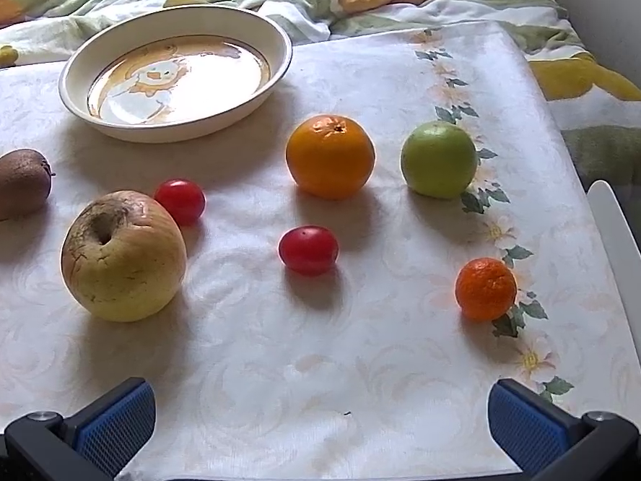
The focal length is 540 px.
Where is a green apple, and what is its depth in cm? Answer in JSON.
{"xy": [439, 159], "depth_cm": 33.8}
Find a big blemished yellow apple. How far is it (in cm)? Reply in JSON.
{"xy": [124, 257], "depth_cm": 25.7}
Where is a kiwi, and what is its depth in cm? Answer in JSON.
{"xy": [13, 183], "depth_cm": 32.2}
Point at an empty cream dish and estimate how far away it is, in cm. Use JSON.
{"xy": [71, 90], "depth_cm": 39.6}
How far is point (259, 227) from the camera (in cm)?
34.3
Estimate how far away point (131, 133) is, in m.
0.364
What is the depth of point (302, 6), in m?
0.815
